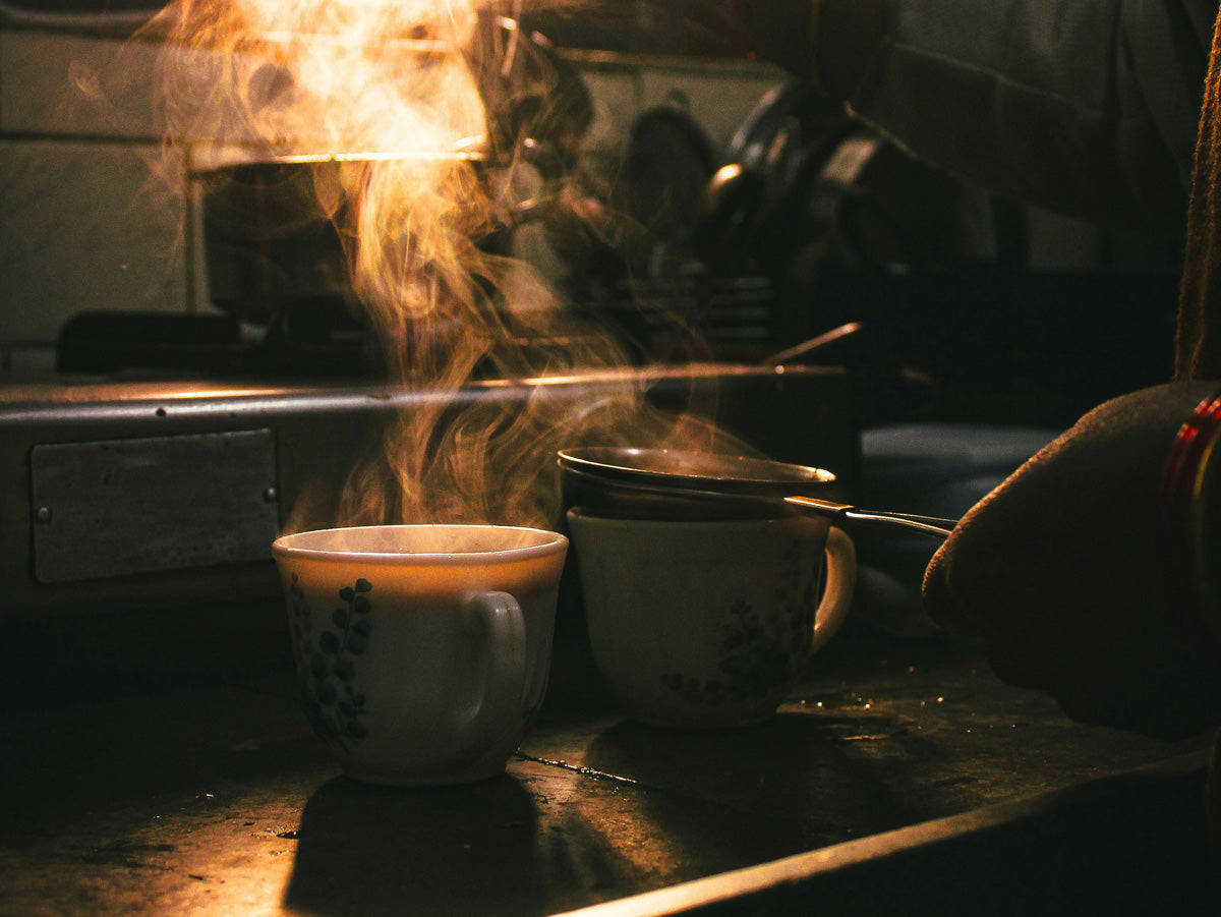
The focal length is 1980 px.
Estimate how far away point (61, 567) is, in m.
0.672
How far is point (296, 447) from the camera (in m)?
0.729
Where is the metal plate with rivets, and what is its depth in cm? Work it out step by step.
Pixel: (153, 503)
Endpoints: (31, 515), (275, 491)
Size in pixels = sqrt((275 - 31)^2 + (515 - 491)^2) = 245 px
Actual size: about 8.6 cm
Distance from the camera = focal length * actual size / size in pixels = 1980 * 8.6 / 245 = 69.5 cm
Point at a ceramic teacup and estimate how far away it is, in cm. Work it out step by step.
Pixel: (421, 642)
Endpoints: (294, 642), (550, 642)
Size in pixels = 550 - 294 = 256 px
Actual size: about 7.4 cm
Distance from the camera = focal length * actual size / size in pixels = 1980 * 7.4 / 256 = 57.2 cm
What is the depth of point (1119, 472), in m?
0.517
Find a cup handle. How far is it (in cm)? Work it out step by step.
Pixel: (500, 666)
Endpoints: (490, 743), (500, 592)
Size in pixels = sqrt((500 - 490)^2 + (743 - 592)^2) = 151 px
Actual size: about 4.3 cm
Distance from the camera = focal length * actual size / size in pixels = 1980 * 4.3 / 151 = 56.4 cm
